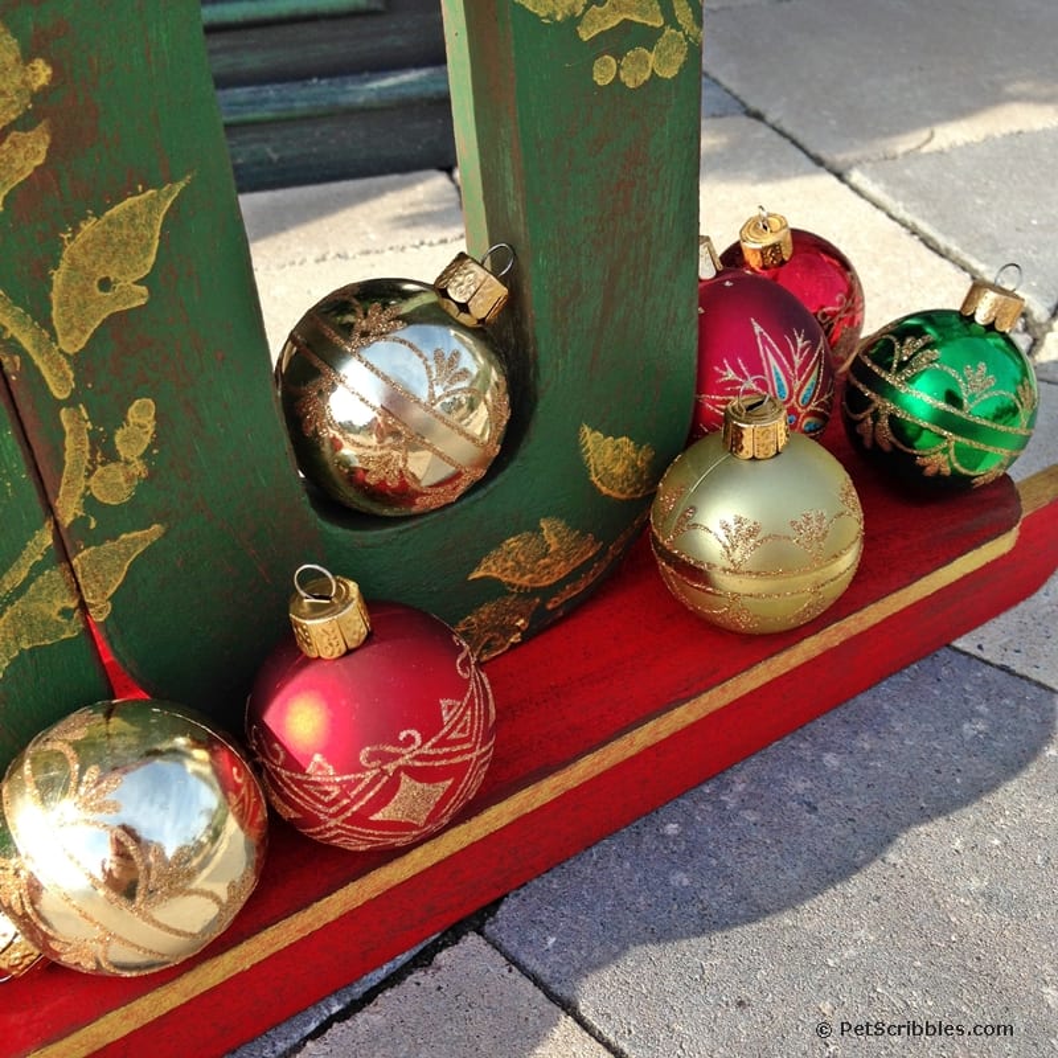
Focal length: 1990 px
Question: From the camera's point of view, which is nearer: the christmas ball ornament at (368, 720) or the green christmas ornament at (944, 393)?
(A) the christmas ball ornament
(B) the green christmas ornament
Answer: (A)

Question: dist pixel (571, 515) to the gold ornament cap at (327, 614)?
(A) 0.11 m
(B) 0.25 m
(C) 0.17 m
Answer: (A)

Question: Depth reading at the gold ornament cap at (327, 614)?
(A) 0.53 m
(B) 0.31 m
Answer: (A)

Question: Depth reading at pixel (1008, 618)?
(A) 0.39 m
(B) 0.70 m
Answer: (B)

